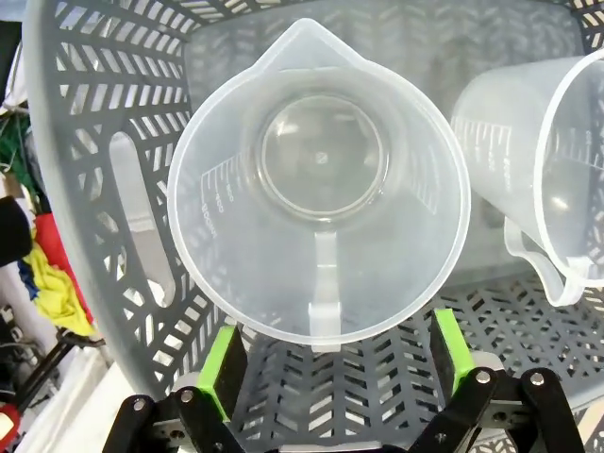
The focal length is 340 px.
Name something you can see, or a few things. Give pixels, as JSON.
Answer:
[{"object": "clear handled measuring beaker", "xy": [321, 179]}]

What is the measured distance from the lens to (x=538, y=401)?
0.236ft

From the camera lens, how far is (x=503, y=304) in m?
0.199

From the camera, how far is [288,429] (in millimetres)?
146

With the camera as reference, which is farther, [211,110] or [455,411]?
[211,110]

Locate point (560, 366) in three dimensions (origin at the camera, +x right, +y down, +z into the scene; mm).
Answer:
(138, 73, 138)

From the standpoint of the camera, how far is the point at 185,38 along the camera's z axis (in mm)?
181

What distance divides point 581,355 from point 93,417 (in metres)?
1.553

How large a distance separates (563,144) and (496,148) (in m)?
0.124

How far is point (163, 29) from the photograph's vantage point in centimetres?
15.5

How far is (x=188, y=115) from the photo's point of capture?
197 millimetres

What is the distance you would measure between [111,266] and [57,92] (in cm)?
7.1

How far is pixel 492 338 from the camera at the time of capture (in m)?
0.173

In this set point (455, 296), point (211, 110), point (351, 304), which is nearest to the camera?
point (211, 110)

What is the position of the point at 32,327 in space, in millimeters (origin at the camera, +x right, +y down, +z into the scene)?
(-1655, 578, 1558)

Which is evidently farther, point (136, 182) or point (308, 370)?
point (308, 370)

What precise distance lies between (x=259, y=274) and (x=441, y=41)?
172 millimetres

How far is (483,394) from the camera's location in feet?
0.264
